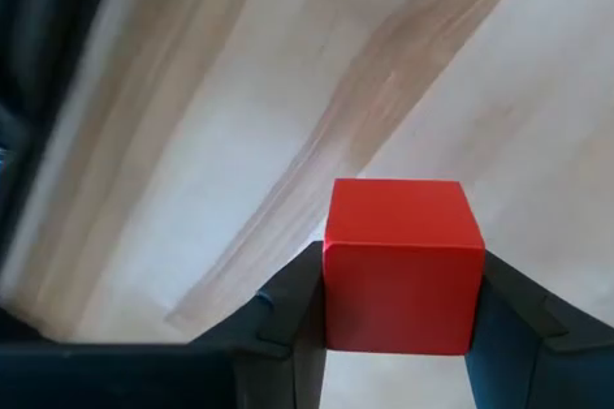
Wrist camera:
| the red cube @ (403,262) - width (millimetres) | 32 |
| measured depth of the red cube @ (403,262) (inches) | 3.2 |
